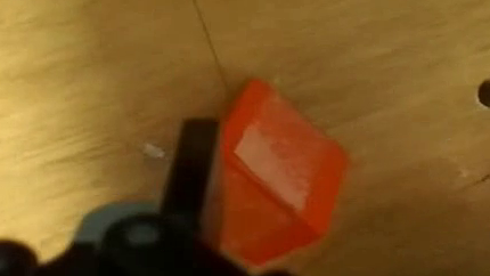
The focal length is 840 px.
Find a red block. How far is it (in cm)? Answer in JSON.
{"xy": [284, 165], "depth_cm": 23.4}
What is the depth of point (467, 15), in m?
0.27
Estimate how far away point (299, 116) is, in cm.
25.9
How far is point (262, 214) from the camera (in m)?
0.23
